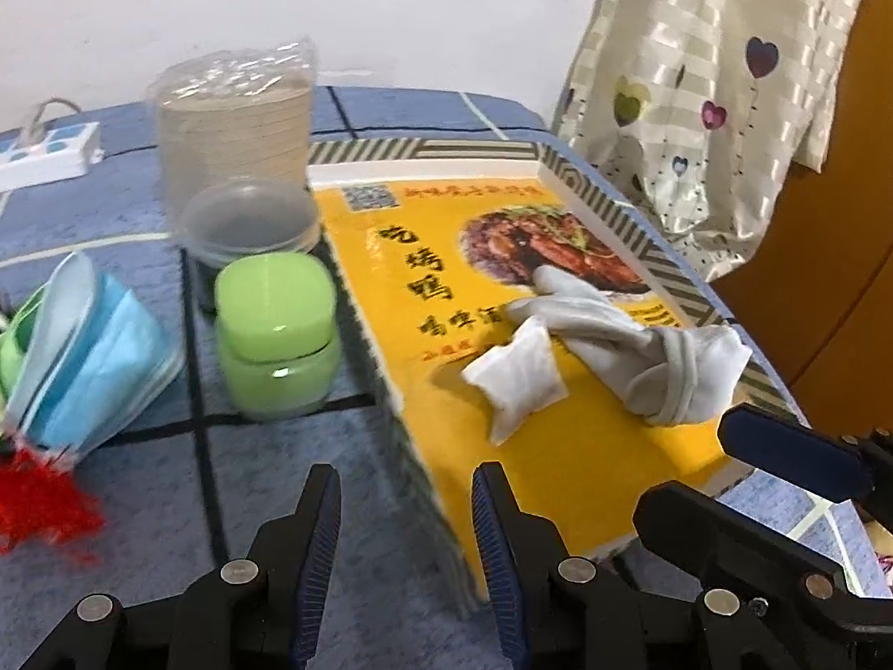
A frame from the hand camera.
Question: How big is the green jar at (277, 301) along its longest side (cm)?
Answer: 7.1 centimeters.

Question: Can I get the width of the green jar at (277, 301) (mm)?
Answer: 48 millimeters.

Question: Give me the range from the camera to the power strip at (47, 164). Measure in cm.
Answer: 32.1 centimeters.

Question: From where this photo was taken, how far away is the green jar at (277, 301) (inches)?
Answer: 7.4 inches.

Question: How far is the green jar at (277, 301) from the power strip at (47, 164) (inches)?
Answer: 12.8 inches.

